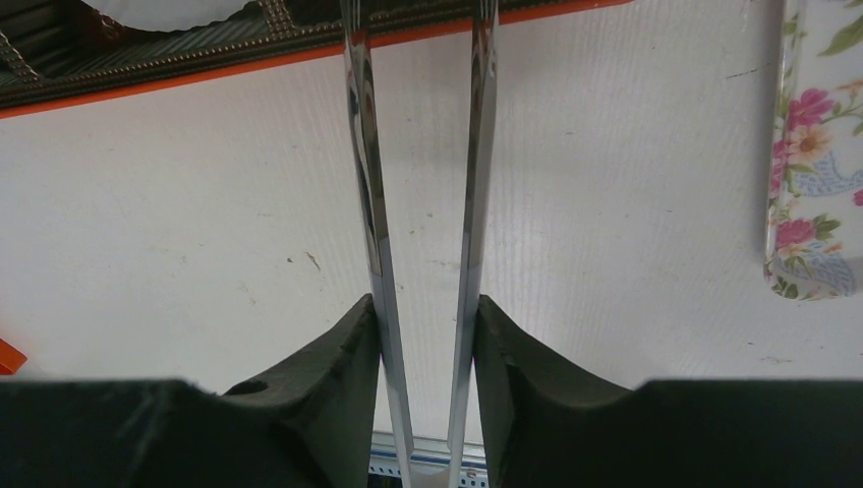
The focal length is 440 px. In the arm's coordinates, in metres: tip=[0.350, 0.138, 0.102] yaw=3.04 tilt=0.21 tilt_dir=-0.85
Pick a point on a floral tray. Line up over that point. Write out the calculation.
Floral tray: pixel (813, 264)
Going straight down, the gripper lands at: (457, 168)
Gap right in the image ~ 0.176 m
Gap up in the image ~ -0.036 m
Image right, in the arm's axes = (cos(yaw), sin(yaw)) = (cos(3.04), sin(3.04)) = (-0.995, 0.101)
Image up, in the arm's axes = (-sin(yaw), cos(yaw)) = (-0.101, -0.995)
Move = gap right * image right + gap up * image up = 0.176 * (-0.995, 0.101) + (-0.036) * (-0.101, -0.995) = (-0.171, 0.054) m
Target = tip + move = (0.350, 0.138) + (-0.171, 0.054) = (0.179, 0.192) m
Distance to move = sqrt((-0.171)**2 + 0.054**2) = 0.179 m
Lined up before moving (within 0.02 m)? 0.179 >= 0.02, so no
